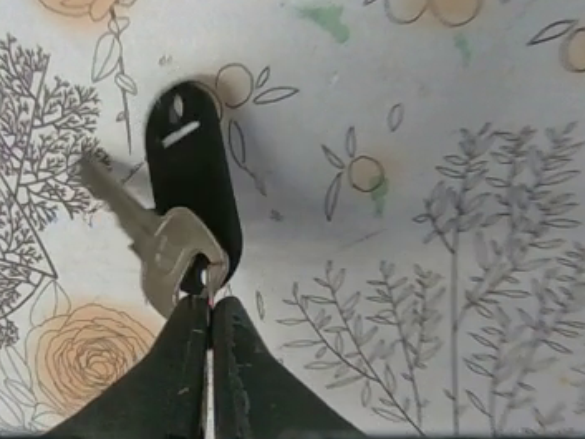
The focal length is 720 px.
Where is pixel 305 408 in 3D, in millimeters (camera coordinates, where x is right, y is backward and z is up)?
(1, -87, -23)

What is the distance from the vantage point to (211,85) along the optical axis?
0.164m

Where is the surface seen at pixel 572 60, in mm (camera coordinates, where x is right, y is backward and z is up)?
(59, -159, 34)

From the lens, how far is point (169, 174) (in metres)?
0.168

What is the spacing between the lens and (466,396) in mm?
187

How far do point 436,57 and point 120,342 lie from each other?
107mm

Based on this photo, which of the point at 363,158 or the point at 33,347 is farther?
the point at 33,347

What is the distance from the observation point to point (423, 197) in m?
0.171

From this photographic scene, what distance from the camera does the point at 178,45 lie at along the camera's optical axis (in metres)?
0.162

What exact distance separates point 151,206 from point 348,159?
0.161ft

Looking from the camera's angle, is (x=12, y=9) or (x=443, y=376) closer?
(x=12, y=9)

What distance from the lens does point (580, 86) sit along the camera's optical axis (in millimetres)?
161

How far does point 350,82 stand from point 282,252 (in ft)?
0.145

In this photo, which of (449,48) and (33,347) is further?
(33,347)

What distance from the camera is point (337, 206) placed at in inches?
6.79

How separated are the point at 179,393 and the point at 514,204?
10.5 cm

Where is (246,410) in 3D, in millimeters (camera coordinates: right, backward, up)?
(-6, -86, -23)

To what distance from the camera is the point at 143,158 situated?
0.560ft

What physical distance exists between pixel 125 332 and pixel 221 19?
8.5 cm

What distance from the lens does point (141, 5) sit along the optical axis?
0.522 feet

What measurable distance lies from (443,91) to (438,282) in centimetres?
4.6
